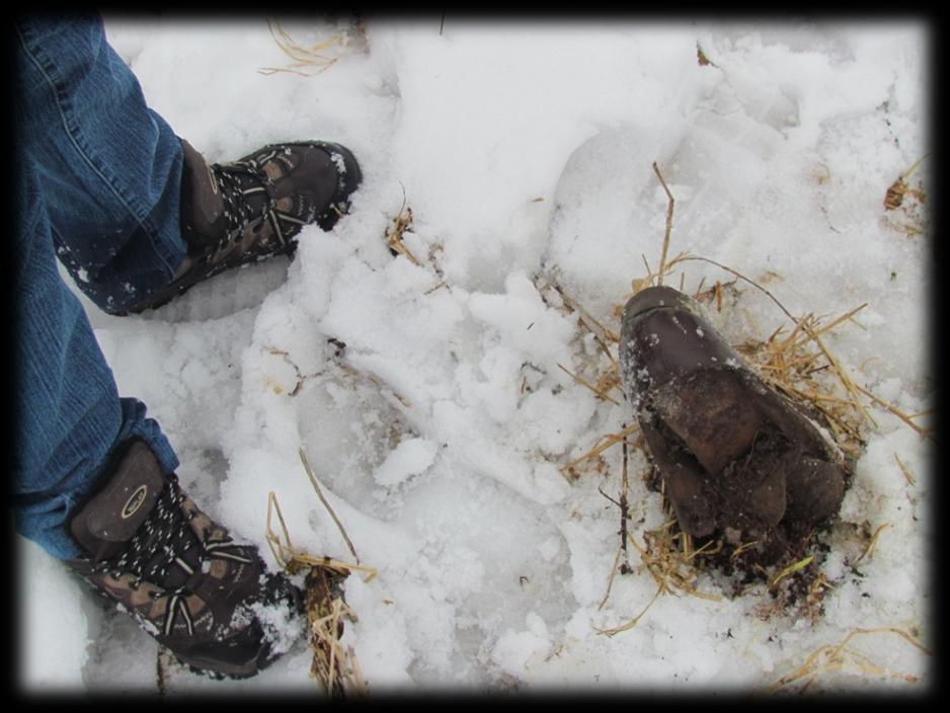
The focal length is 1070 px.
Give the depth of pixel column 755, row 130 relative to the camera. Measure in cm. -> 117.2 centimetres from the camera.
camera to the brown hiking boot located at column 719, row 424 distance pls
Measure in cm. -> I'd estimate 100.4 centimetres.
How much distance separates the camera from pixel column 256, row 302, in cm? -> I'd say 119.2 centimetres.
